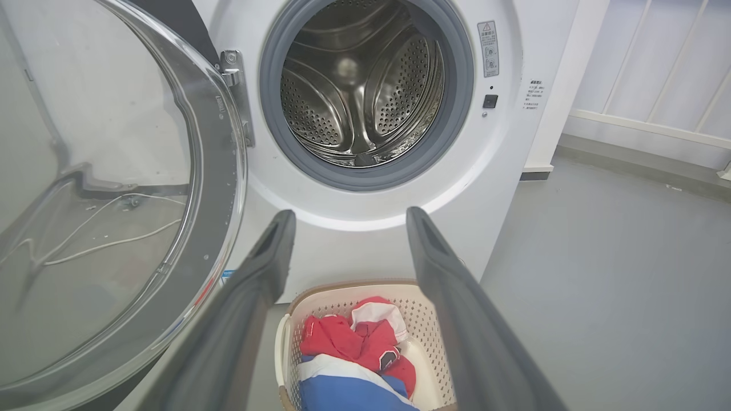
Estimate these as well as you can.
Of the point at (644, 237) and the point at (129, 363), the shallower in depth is the point at (129, 363).
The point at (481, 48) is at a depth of 43.2 centimetres.
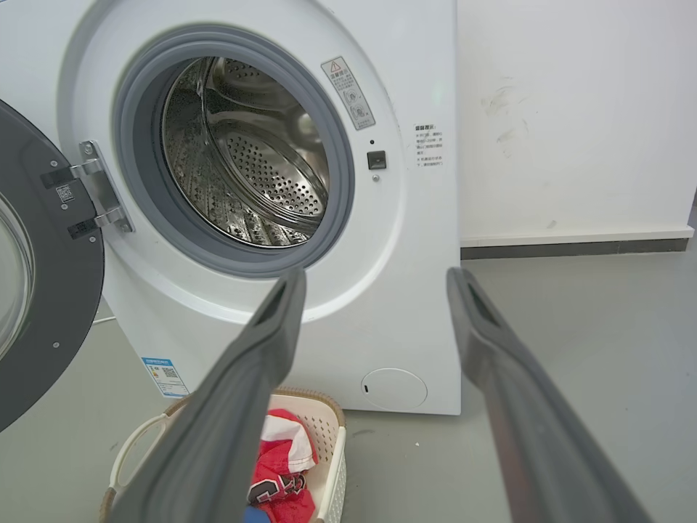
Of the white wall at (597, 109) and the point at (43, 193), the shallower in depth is the point at (43, 193).
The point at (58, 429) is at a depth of 79.7 centimetres.
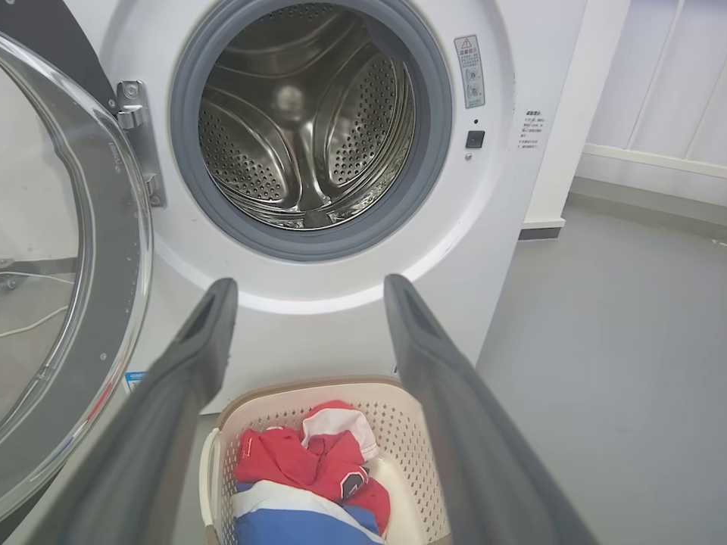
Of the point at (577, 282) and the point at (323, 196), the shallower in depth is the point at (323, 196).
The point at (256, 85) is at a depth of 72.4 centimetres.
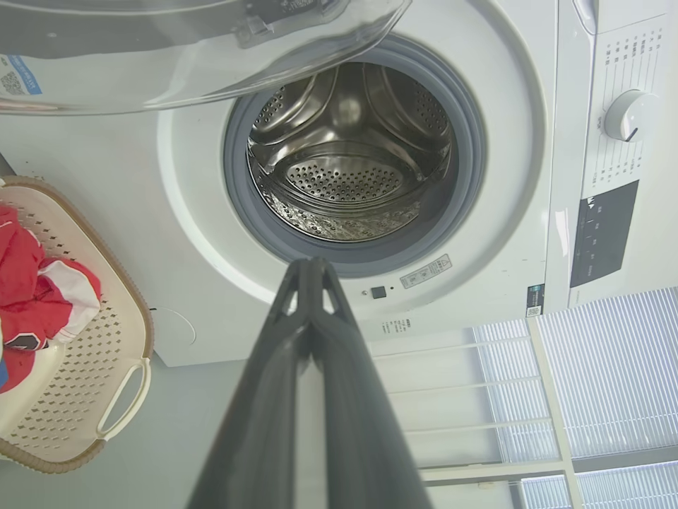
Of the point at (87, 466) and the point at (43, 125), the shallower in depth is the point at (43, 125).
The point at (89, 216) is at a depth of 49.8 centimetres.
